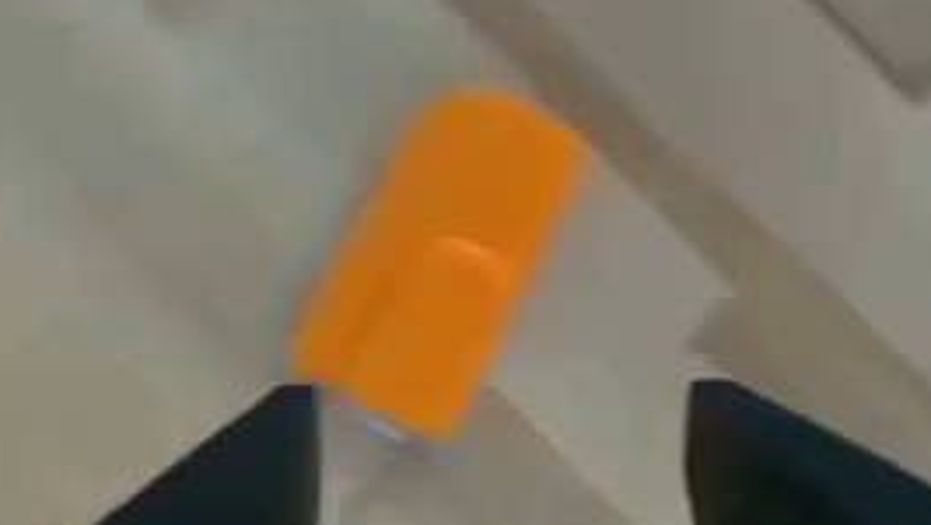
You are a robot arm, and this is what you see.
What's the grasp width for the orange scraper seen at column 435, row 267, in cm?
3.2 centimetres

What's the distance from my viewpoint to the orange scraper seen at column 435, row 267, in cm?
20.1 centimetres

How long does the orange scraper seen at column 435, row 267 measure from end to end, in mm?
61 millimetres

